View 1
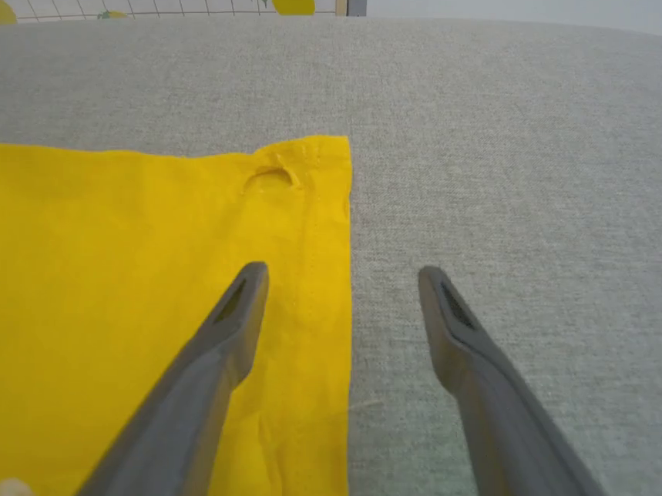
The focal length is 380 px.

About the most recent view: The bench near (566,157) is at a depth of 0.169 m.
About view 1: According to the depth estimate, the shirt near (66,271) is 0.123 m from the camera.
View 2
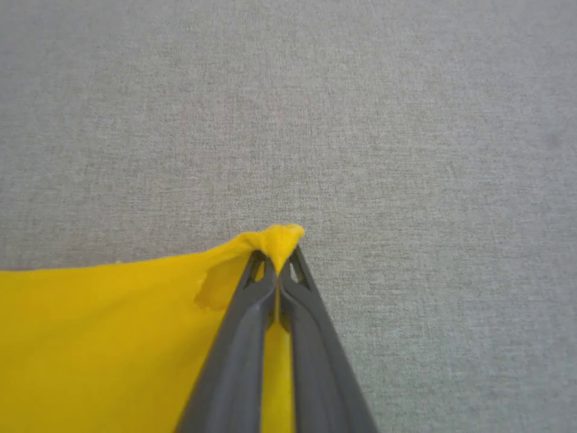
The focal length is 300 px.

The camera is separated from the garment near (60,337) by 0.110 m.
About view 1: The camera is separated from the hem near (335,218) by 0.136 m.
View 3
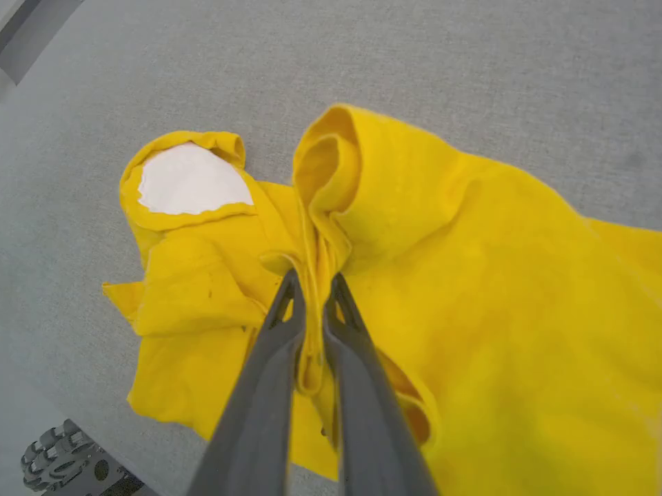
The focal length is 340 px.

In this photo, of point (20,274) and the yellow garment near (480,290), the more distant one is point (20,274).
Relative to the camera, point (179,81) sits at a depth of 0.287 m.
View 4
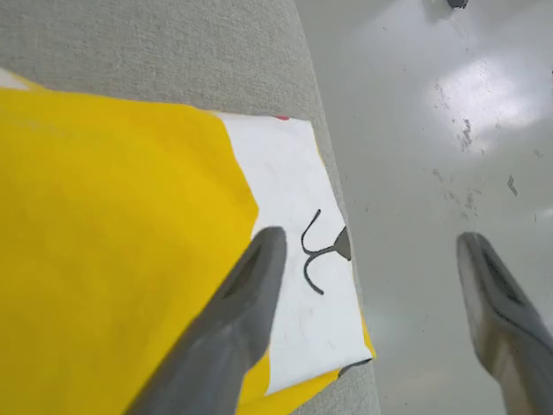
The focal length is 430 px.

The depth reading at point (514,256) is 1.078 m.
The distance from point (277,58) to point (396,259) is 0.656 m.
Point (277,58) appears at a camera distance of 0.262 m.
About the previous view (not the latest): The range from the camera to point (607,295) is 0.145 m.
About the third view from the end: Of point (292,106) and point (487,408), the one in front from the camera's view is point (487,408).
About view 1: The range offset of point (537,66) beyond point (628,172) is 0.062 m.
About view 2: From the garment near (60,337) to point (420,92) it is 0.207 m.
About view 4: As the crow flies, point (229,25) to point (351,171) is 0.615 m.
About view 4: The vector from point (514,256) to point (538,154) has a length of 0.439 m.
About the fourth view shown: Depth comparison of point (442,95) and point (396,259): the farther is point (442,95).
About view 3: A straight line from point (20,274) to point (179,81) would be 0.226 m long.
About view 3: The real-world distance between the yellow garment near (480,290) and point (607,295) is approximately 0.049 m.
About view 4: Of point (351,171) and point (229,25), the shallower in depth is point (229,25).
